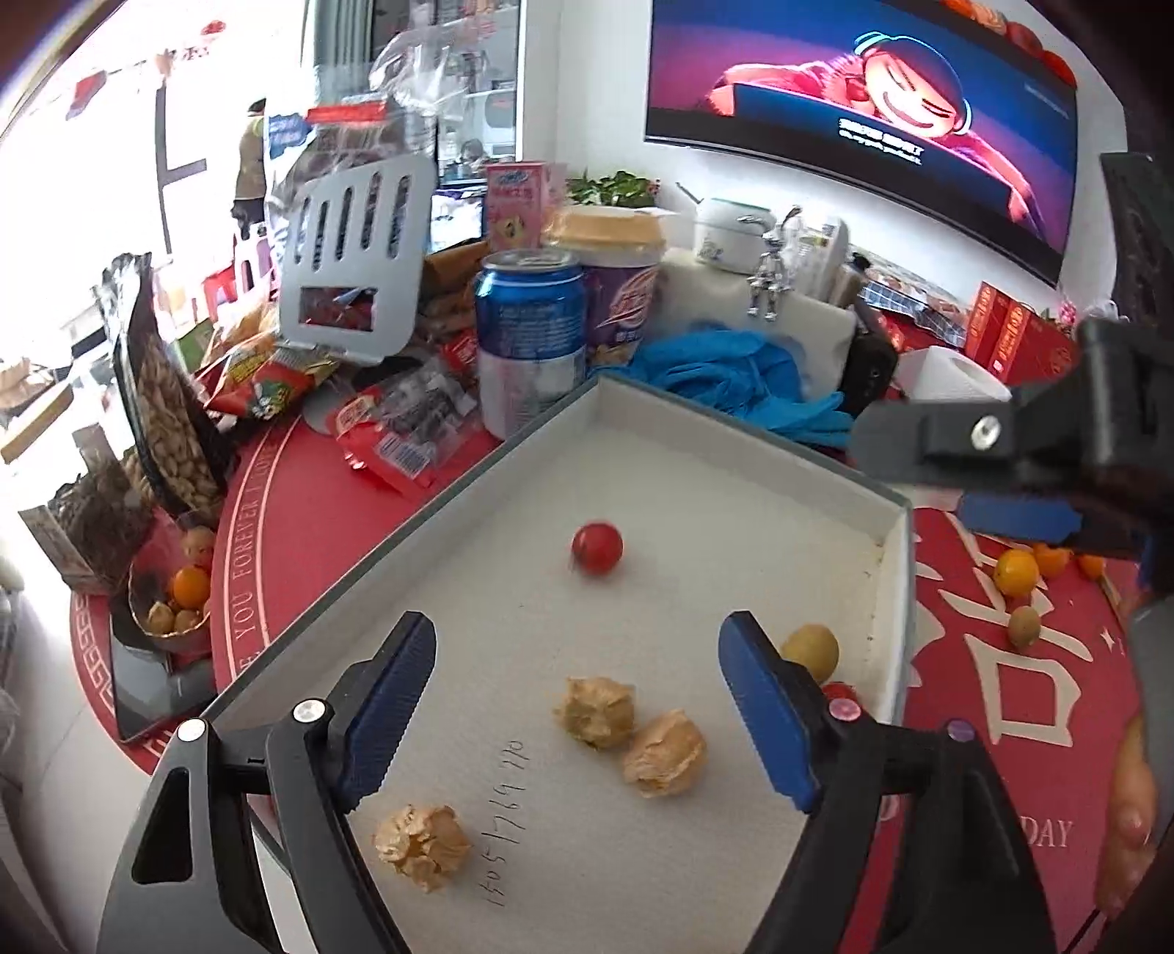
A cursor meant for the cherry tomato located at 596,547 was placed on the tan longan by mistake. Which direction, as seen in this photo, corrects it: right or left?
left
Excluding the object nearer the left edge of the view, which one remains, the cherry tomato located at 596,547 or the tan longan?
the tan longan
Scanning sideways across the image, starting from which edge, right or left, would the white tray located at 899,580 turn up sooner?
right
